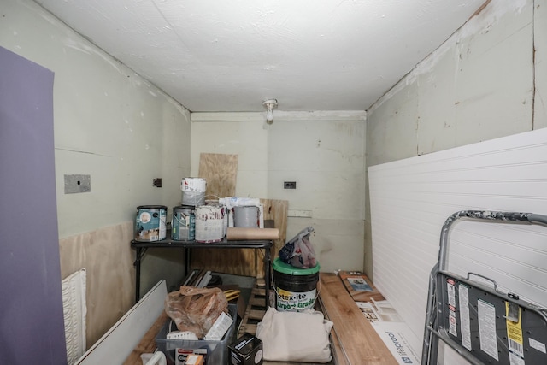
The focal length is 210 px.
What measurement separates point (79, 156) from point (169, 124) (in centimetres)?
105

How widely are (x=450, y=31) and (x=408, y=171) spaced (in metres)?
0.84

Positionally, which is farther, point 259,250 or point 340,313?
point 259,250

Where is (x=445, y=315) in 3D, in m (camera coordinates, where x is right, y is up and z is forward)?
(0.78, -0.61, 0.98)

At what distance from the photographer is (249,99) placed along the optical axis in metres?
2.22

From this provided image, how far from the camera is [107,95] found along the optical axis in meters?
1.42

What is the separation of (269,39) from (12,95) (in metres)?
1.21

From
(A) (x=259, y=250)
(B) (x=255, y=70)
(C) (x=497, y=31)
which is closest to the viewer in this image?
(C) (x=497, y=31)

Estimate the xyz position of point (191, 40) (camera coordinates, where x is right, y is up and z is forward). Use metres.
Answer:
(-0.48, 0.84, 1.26)

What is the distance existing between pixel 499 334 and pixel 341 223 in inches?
71.7

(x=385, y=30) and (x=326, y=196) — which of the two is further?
(x=326, y=196)

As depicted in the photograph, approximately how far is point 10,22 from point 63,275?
46.8 inches

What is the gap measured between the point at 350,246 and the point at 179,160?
7.34 feet

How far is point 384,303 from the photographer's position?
6.12ft

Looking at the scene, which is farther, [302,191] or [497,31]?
[302,191]

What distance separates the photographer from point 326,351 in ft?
4.73

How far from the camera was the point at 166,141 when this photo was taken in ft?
7.01

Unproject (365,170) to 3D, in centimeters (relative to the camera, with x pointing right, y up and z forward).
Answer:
(110, 14, 256)

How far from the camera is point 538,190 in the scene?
2.52 ft

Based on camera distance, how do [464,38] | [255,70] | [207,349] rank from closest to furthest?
1. [464,38]
2. [207,349]
3. [255,70]

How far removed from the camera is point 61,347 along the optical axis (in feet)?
3.46

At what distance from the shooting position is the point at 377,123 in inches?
88.4

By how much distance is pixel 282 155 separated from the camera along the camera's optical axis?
8.64ft
